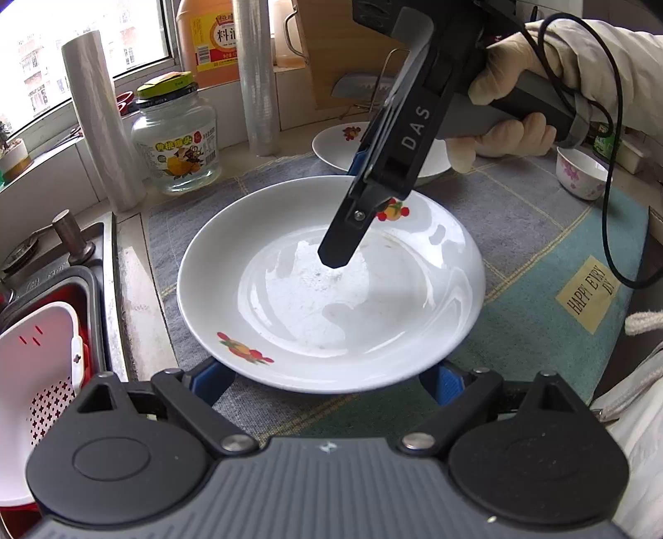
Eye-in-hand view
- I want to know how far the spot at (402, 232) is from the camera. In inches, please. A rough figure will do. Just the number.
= 8
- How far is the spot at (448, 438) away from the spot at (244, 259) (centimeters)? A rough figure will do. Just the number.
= 16
